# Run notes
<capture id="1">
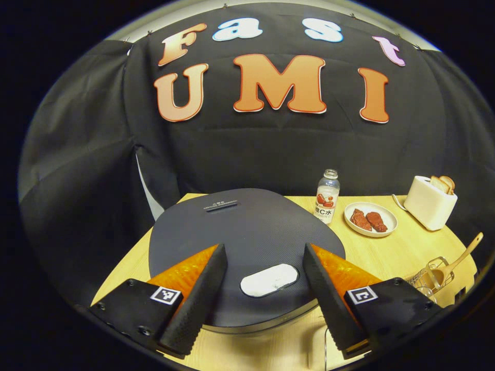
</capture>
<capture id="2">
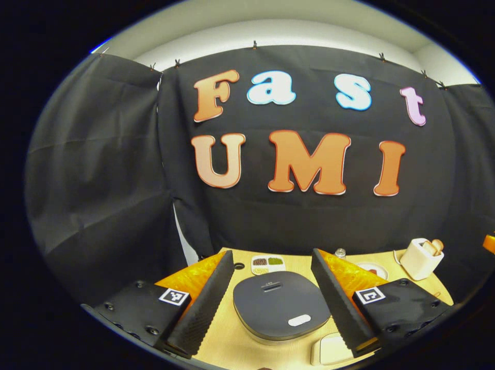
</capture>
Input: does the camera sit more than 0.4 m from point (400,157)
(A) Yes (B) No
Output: (A) Yes
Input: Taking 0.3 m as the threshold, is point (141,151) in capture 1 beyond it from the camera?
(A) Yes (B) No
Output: (A) Yes
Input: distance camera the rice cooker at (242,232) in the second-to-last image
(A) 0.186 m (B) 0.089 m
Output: (A) 0.186 m
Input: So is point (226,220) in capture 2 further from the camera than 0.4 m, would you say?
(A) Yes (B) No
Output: (A) Yes
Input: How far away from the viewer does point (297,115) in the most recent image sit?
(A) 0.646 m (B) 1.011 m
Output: (A) 0.646 m
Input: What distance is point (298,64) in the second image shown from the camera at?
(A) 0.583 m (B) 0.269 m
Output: (A) 0.583 m
